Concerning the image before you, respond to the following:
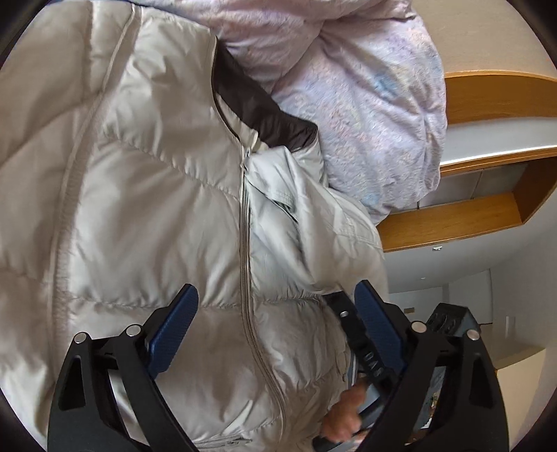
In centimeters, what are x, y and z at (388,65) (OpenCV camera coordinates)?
(16.5, -23.9, 22.1)

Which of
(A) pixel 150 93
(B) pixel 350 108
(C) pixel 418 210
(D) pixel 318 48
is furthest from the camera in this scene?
(C) pixel 418 210

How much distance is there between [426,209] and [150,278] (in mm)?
1750

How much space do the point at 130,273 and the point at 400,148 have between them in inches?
17.44

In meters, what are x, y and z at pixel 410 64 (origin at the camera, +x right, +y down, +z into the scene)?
(0.206, -0.250, 0.212)

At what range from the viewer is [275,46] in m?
0.179

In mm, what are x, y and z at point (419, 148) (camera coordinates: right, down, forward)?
(289, -158, 348)

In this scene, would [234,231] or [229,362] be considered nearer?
[229,362]

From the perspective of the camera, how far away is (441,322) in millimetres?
151

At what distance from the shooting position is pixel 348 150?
1.115ft

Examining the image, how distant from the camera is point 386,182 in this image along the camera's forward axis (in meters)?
0.407

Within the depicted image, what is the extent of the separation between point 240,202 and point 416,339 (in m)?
0.167

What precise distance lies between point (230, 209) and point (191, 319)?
0.099 meters

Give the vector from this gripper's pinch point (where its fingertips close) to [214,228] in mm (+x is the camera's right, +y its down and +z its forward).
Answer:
(-46, -33, 24)

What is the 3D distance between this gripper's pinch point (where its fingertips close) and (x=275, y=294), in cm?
7.7

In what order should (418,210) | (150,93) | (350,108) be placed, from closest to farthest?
(150,93) < (350,108) < (418,210)

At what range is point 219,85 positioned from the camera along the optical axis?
16.9cm

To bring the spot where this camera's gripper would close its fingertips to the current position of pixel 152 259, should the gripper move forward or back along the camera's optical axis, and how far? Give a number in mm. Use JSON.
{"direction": "back", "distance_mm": 26}

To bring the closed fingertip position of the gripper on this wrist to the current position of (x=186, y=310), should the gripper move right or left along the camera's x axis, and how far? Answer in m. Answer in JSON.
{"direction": "left", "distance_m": 0.044}

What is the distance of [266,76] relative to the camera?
220 mm

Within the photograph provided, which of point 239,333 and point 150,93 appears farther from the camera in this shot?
point 239,333

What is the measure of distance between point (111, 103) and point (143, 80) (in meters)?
0.030

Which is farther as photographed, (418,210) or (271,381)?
(418,210)

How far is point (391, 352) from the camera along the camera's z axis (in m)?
0.067

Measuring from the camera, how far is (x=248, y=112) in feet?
0.678

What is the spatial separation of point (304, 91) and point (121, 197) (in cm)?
26.8

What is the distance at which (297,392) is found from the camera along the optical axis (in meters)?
0.161
